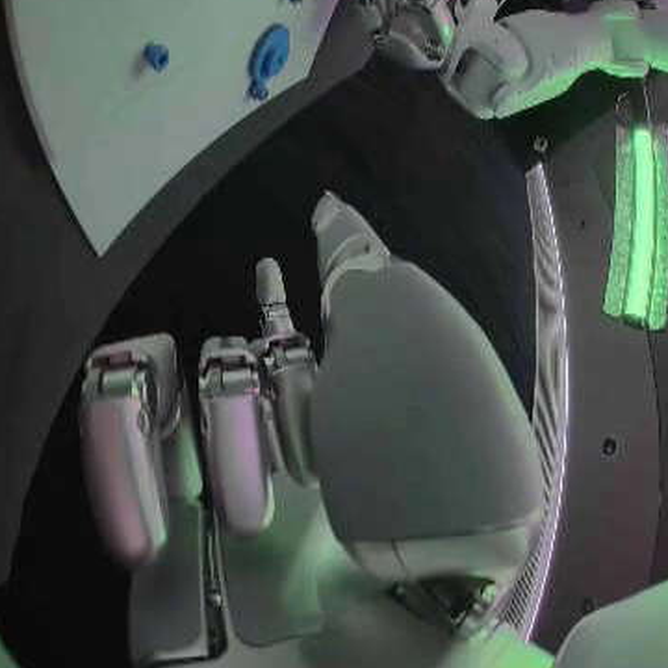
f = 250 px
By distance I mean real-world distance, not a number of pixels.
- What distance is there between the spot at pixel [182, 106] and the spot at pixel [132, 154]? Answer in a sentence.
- As the crow flies, the spot at pixel [182, 106] to the spot at pixel [132, 154] is 5.9 centimetres.
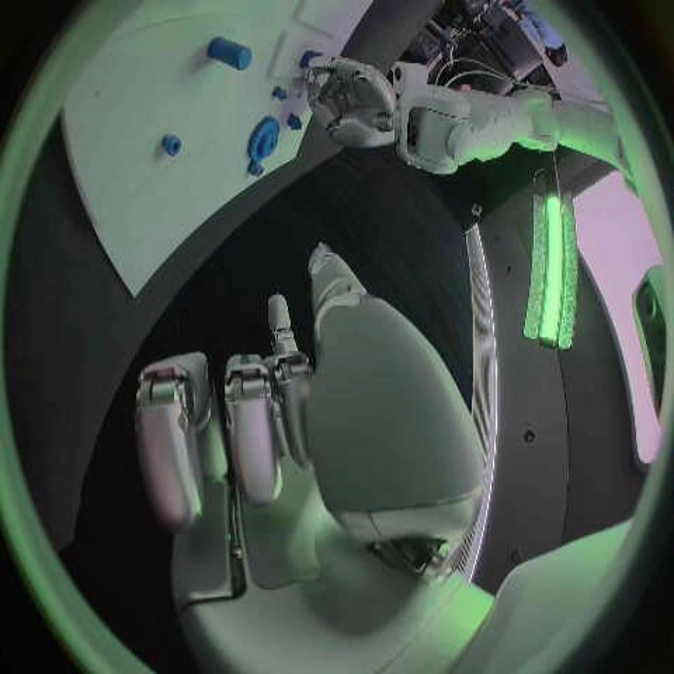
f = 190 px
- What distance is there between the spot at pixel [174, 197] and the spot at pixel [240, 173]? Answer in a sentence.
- As the crow flies, the spot at pixel [174, 197] to the spot at pixel [240, 173] is 12.3 centimetres.
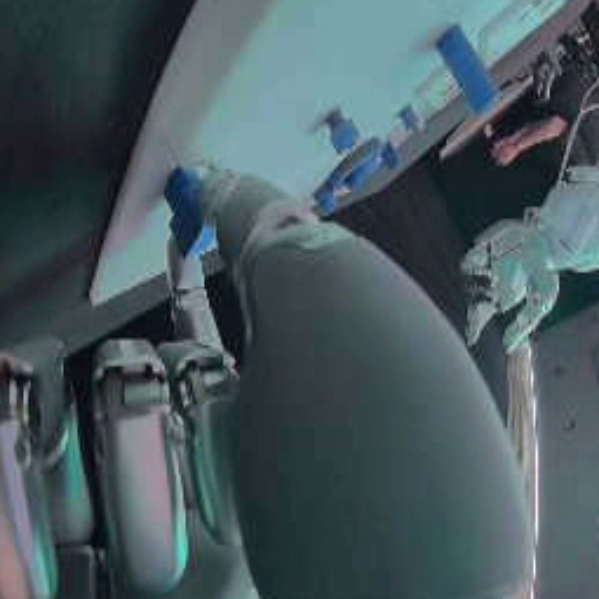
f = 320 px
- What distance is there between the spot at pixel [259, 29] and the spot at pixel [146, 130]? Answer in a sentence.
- As the crow flies, the spot at pixel [259, 29] to the spot at pixel [146, 130] is 4.8 centimetres.
